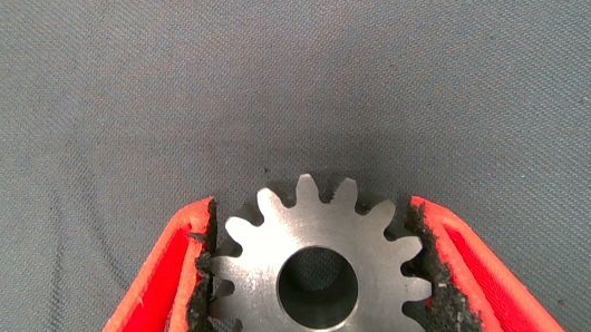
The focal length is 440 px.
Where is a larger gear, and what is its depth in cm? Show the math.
Pixel: (337, 325)
Endpoints: (213, 272), (400, 272)
Size in pixels = 400 − 213 = 187 px
Physical size ≈ 3.3 cm
Depth = focal length × physical size / size in pixels = 440 × 3.3 / 187 = 7.8 cm
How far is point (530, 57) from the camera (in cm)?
11.1
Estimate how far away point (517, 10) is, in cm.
11.2
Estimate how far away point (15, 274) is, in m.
0.112
